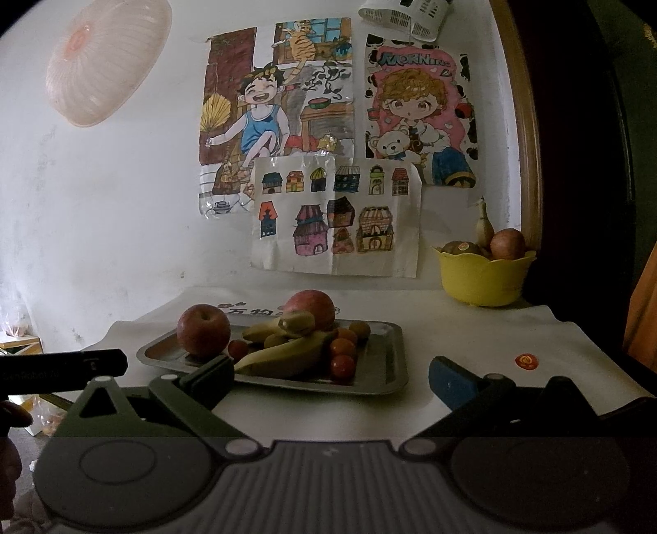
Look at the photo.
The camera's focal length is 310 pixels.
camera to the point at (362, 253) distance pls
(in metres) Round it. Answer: 0.66 metres.
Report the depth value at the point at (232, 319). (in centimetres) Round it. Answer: 46 centimetres.
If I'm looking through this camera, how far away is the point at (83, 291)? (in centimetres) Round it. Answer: 76 centimetres.
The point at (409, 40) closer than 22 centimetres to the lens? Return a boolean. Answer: False
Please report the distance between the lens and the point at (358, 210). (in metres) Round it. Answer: 0.64 metres.
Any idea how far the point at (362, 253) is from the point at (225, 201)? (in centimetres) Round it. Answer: 34 centimetres.
